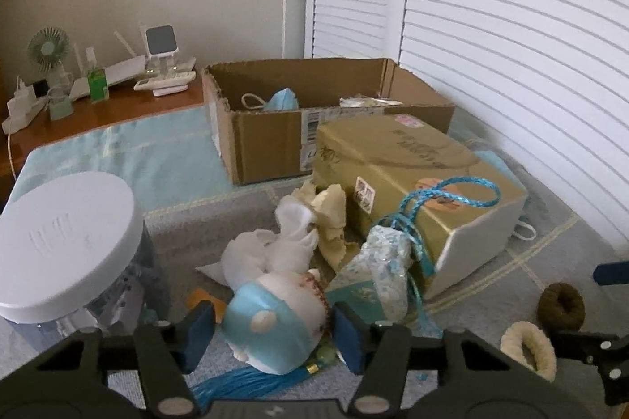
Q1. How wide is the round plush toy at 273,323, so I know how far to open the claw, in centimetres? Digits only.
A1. 4.3

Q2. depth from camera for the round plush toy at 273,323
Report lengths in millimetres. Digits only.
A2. 133

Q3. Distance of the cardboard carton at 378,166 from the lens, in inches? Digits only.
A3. 7.5

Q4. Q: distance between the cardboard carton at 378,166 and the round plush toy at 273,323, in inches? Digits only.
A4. 4.5

